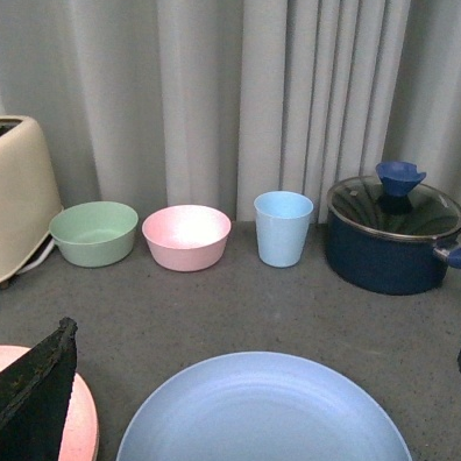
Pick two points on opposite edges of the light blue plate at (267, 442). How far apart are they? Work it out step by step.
Physical size ≈ 21.6 cm
Edge pixels: (126, 431), (398, 431)
Size in pixels = 398 − 126 = 272 px
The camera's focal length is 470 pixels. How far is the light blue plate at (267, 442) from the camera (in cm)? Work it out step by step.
Depth = focal length × physical size / size in pixels = 470 × 21.6 / 272 = 37.3 cm
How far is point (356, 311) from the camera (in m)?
0.54
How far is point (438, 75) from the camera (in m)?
0.61
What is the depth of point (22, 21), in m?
0.61
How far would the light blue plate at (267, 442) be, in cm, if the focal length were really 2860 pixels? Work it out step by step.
Depth = focal length × physical size / size in pixels = 2860 × 21.6 / 272 = 227.1 cm
